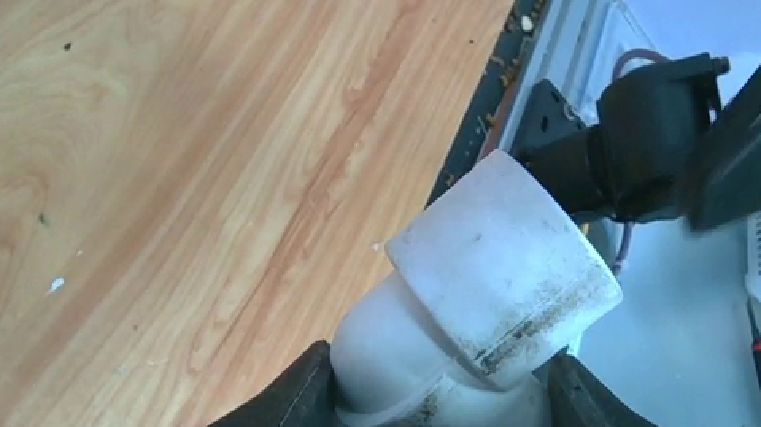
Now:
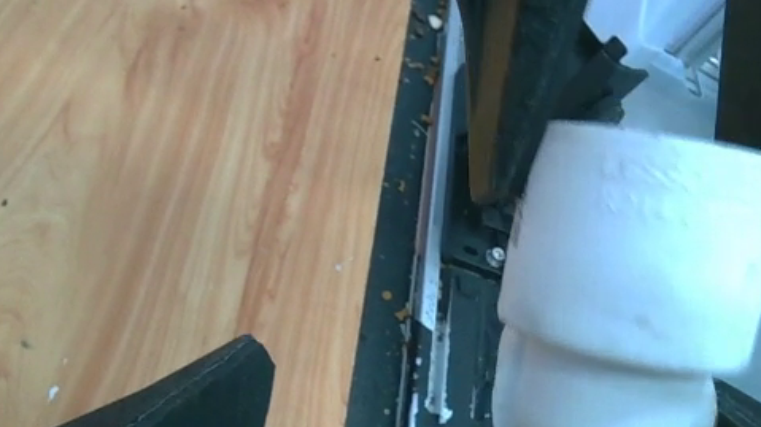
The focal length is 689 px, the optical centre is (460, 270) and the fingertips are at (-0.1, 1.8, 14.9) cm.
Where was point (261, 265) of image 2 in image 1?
[305, 217]
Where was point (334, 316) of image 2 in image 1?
[355, 296]
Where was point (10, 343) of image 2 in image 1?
[26, 212]
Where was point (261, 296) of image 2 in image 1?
[296, 250]
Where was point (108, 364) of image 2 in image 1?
[124, 272]
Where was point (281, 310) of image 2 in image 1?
[311, 273]
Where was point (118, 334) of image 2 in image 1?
[143, 241]
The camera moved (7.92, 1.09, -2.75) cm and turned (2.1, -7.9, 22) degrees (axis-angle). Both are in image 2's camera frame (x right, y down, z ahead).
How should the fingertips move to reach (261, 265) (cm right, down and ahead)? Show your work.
Match in image 1: (305, 217)
Lens distortion: small
Corrected for the turn = (305, 217) rotated by (-2.1, 7.9, -22) degrees = (397, 285)
Disparity in x = 397 − 261 = 136 px
Pixels from centre = 397 − 460 = -63 px
Depth = (focal length × move right − pixels from centre × move ahead) ÷ disparity = (689 × 7.92 − (-63) × (-2.75)) ÷ 136 = (5456.88 − 173.25) ÷ 136 = 5283.63 ÷ 136 = 38.9 cm
Right of the camera = (x − centre x) × depth ÷ focal length = (261 − 460) × 38.9 ÷ 689 = -11.2 cm
Down from the camera = (y − centre y) × depth ÷ focal length = (265 − 270) × 38.9 ÷ 689 = -0.3 cm
Offset = (right, down, depth) − fingertips = (-11.2, -0.3, 38.9) − (-0.1, 1.8, 14.9) = (-11.1, -2.1, 24.0) cm
Between the fingers? no
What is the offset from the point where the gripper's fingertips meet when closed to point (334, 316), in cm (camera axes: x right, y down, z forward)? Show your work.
Match in image 1: (355, 296)
Lens distortion: small
Corrected for the turn = (355, 296) rotated by (-2.1, 7.9, -22) degrees = (470, 340)
Disparity in x = 470 − 334 = 136 px
Pixels from centre = 470 − 460 = 10 px
Depth = (focal length × move right − pixels from centre × move ahead) ÷ disparity = (689 × 7.92 − 10 × (-2.75)) ÷ 136 = (5456.88 − (-27.5)) ÷ 136 = 5484.38 ÷ 136 = 40.3 cm
Right of the camera = (x − centre x) × depth ÷ focal length = (334 − 460) × 40.3 ÷ 689 = -7.4 cm
Down from the camera = (y − centre y) × depth ÷ focal length = (316 − 270) × 40.3 ÷ 689 = 2.7 cm
Offset = (right, down, depth) − fingertips = (-7.4, 2.7, 40.3) − (-0.1, 1.8, 14.9) = (-7.3, 0.9, 25.4) cm
Between the fingers? no
